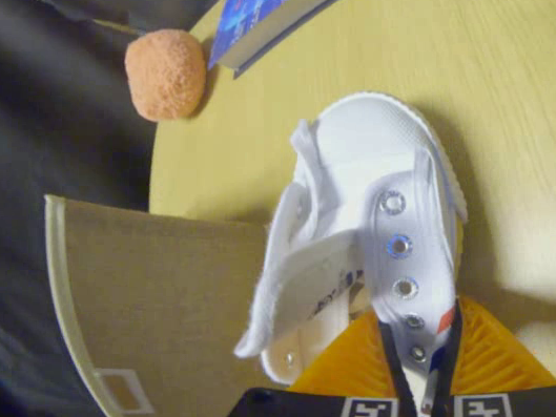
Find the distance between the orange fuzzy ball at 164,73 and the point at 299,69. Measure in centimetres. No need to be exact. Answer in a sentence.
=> In the real scene, the orange fuzzy ball at 164,73 and the point at 299,69 are separated by 22 cm, point to point.
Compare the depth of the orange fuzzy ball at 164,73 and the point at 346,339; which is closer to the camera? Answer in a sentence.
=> In the comparison between the orange fuzzy ball at 164,73 and the point at 346,339, the closer to the camera is the point at 346,339.
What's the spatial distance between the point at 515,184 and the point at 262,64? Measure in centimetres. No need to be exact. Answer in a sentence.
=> A string stretched from the point at 515,184 to the point at 262,64 would measure 29 cm.
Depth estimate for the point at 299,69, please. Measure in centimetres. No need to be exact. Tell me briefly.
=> The point at 299,69 sits 29 cm from the camera.
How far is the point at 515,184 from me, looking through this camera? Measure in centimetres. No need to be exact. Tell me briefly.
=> The camera depth at the point at 515,184 is 15 cm.
